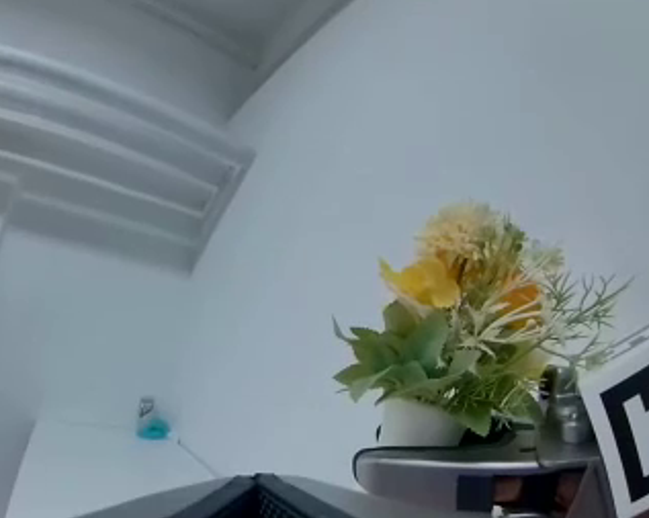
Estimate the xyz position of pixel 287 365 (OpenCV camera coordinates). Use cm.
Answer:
(-8.6, 26.5, 73.7)

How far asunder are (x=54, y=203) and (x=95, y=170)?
0.767 feet

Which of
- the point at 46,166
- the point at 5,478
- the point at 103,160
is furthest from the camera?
the point at 103,160

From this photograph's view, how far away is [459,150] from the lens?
0.613m

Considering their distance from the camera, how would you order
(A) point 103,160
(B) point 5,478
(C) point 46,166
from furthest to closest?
1. (A) point 103,160
2. (C) point 46,166
3. (B) point 5,478

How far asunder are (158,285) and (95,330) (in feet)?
1.119

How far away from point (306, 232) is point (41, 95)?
3.452ft

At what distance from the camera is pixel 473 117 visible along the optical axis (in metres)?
0.612

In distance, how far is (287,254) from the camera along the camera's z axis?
0.881 metres

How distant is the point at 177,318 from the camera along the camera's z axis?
49.25 inches

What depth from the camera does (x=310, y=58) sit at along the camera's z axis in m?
1.149

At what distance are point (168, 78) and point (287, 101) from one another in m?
0.712

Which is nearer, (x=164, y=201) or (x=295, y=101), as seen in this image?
(x=295, y=101)

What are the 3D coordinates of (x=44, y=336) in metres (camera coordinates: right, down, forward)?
(-1.052, 0.263, 0.837)

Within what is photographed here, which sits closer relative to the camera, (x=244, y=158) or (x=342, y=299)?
(x=342, y=299)

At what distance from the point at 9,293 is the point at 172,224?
0.774 meters

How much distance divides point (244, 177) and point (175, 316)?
68.0 cm

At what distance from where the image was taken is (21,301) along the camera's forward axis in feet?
2.638

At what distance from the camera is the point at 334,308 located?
0.701 meters

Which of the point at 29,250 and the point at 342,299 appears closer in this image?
the point at 342,299

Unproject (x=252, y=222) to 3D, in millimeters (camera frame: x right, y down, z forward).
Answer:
(-247, -134, 1075)

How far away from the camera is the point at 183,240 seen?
135.4 centimetres

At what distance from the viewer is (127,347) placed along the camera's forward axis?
106.8cm
